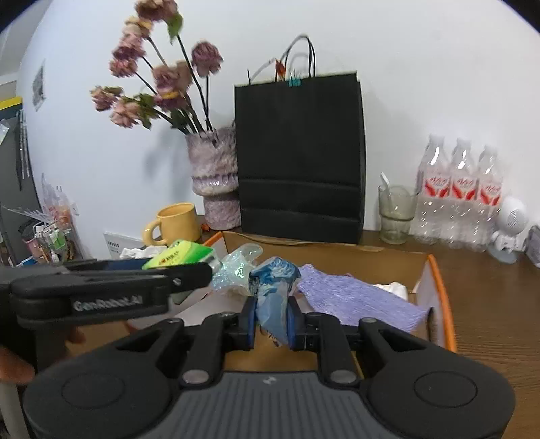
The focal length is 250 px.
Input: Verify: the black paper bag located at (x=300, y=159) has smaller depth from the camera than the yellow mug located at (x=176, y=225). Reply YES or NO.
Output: YES
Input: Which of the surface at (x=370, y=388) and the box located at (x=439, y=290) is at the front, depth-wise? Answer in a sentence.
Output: Looking at the surface at (x=370, y=388) and the box located at (x=439, y=290), what sits nearer the lens is the surface at (x=370, y=388).
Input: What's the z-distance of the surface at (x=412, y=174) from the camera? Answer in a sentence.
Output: From where the picture was taken, the surface at (x=412, y=174) is about 0.459 m away.
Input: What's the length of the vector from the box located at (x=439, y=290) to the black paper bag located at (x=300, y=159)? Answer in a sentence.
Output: The 3D distance between the box located at (x=439, y=290) and the black paper bag located at (x=300, y=159) comes to 0.324 m.
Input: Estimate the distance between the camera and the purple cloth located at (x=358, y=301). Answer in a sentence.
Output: From where the picture was taken, the purple cloth located at (x=358, y=301) is about 0.241 m away.
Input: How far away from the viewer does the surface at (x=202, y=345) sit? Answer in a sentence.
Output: The surface at (x=202, y=345) sits 0.071 m from the camera.
